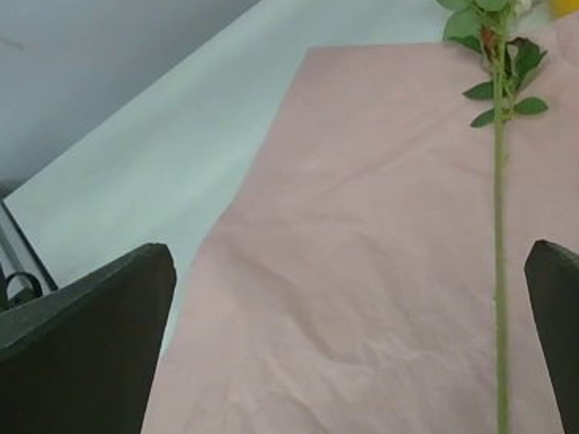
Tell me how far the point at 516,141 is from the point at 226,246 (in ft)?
0.858

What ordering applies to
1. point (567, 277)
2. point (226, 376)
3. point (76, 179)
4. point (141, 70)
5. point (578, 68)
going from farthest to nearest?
point (141, 70), point (76, 179), point (578, 68), point (226, 376), point (567, 277)

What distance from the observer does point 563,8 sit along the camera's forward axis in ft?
1.689

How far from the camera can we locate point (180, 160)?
64.8 cm

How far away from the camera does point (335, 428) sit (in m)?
0.412

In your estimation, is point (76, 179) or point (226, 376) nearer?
point (226, 376)

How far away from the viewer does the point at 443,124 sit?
0.540m

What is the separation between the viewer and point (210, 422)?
0.451 metres

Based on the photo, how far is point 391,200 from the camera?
51.1cm

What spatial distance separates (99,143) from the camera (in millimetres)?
721

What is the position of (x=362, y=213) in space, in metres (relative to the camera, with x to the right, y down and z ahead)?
(0.061, -0.005, 0.514)

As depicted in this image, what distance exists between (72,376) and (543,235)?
0.399 meters

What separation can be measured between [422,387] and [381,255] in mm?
112

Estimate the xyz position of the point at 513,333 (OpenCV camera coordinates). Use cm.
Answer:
(14.9, 7.7, 40.4)

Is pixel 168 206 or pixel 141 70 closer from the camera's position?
pixel 168 206

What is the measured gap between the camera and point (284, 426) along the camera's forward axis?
0.427 meters

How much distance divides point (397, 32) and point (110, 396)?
0.593 meters

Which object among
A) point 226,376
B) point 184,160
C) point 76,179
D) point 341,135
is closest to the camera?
point 226,376

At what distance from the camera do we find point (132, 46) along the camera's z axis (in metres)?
0.764

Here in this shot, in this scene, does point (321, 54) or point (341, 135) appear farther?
point (321, 54)

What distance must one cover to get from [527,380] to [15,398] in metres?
0.358

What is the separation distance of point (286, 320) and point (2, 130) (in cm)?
45.6

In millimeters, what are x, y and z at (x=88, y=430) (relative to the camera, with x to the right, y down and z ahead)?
(-34, 36, 109)
